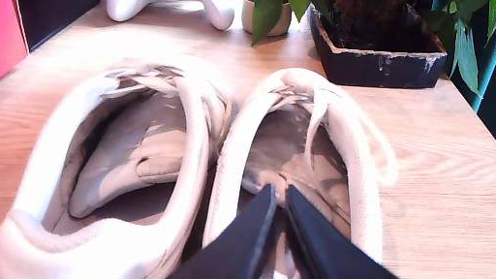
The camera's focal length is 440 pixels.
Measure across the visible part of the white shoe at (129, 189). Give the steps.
True size ≈ 8.2 cm
Edge pixels: (32, 153), (195, 214)
Size in pixels = √((195 − 32)² + (214 − 153)²) = 174 px
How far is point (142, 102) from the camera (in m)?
0.27
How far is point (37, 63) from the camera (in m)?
0.46
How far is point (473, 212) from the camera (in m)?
0.31
